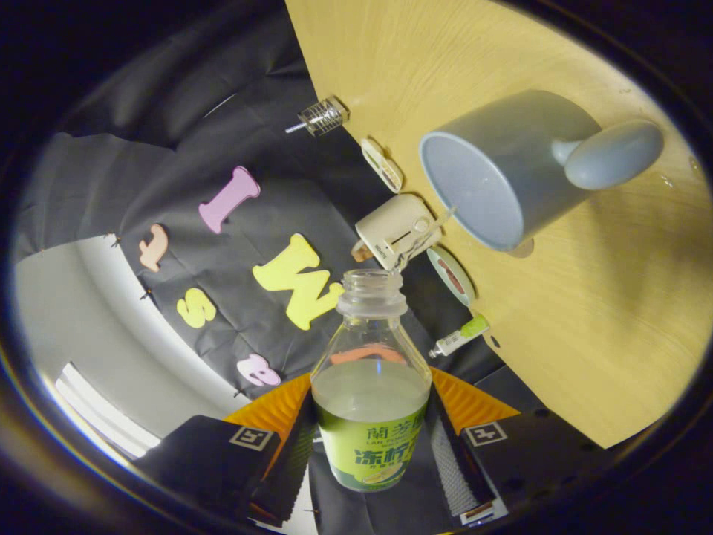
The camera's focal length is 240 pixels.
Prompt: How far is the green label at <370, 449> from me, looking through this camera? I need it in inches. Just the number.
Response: 3.4

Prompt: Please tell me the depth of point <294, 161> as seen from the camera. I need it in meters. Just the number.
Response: 0.714

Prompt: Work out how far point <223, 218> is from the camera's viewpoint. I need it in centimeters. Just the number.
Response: 79.1

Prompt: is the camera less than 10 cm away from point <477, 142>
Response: Yes.

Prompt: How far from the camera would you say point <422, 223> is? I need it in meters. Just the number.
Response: 0.462

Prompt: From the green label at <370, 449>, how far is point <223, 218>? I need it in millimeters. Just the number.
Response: 927

